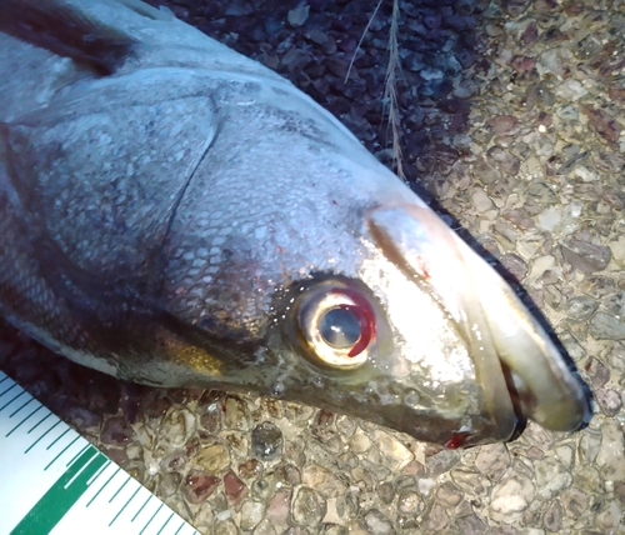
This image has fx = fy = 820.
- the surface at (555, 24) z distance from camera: 28 cm.
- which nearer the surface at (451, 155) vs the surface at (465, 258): The surface at (465, 258).
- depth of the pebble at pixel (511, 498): 25 cm.
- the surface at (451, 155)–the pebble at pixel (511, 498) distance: 11 cm.
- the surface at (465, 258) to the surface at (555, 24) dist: 14 cm.
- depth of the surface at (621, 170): 27 cm.
